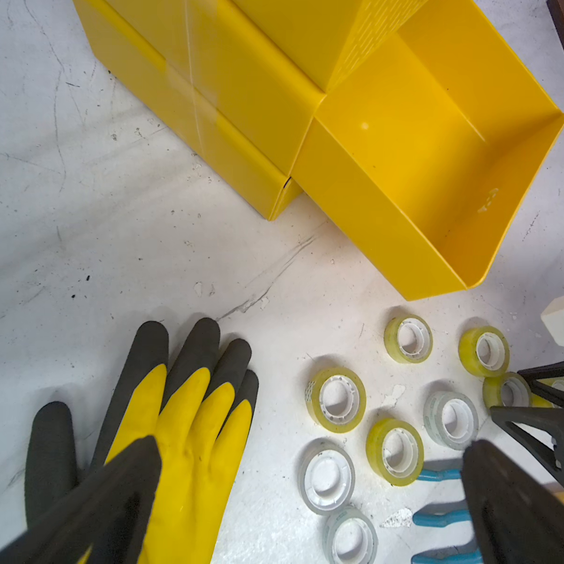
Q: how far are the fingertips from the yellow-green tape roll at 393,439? ~8.6 inches
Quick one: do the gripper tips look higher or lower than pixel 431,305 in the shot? lower
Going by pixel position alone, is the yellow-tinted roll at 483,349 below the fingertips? nope
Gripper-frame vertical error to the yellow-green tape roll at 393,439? down by 6.3 inches
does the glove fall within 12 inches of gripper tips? yep
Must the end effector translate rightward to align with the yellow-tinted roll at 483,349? yep
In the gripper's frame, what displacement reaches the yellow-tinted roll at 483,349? right by 6.9 inches, then down by 4.9 inches, then forward by 7.9 inches
